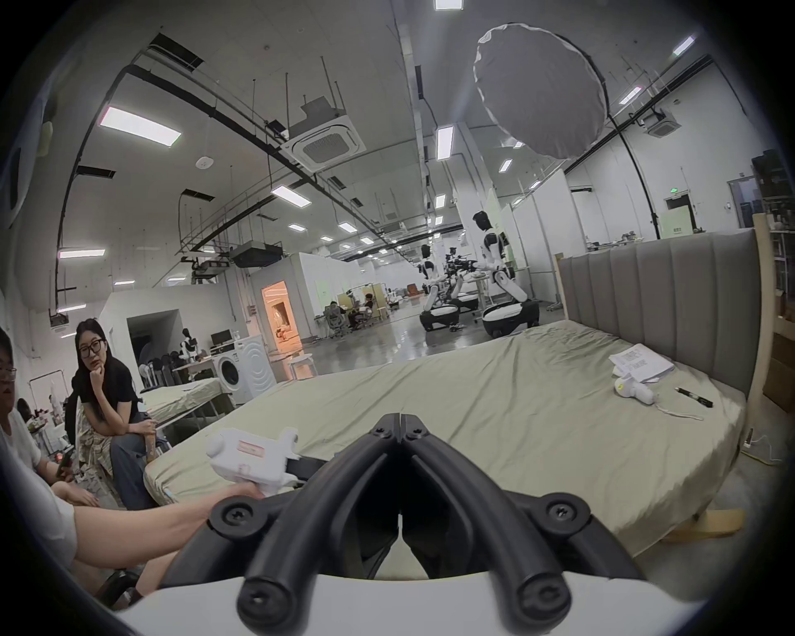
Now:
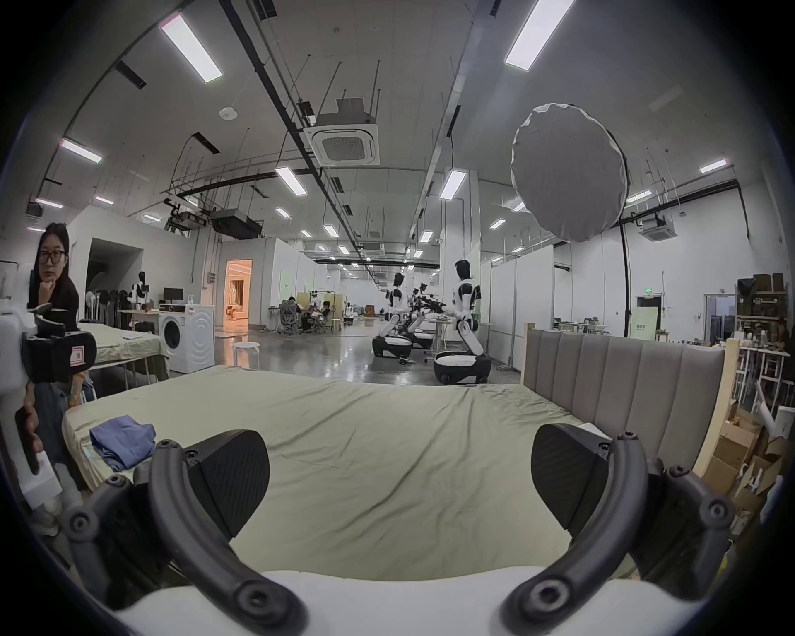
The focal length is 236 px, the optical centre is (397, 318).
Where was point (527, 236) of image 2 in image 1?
[539, 168]
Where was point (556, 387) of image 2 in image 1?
[599, 313]
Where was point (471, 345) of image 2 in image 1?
[513, 293]
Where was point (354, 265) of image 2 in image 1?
[383, 251]
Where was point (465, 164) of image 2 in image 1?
[448, 119]
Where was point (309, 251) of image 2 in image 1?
[335, 253]
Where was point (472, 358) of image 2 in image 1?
[518, 306]
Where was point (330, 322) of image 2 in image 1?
[376, 312]
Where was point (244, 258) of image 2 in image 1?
[275, 281]
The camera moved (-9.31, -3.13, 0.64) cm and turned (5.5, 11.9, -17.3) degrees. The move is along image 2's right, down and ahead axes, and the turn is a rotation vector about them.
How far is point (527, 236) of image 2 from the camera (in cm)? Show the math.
Match in image 1: (539, 168)
Lens distortion: too large to triangulate
Depth by eye ~ 867.8 cm
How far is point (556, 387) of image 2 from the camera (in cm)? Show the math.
Match in image 1: (599, 313)
Lens distortion: too large to triangulate
Depth by eye ~ 92.2 cm
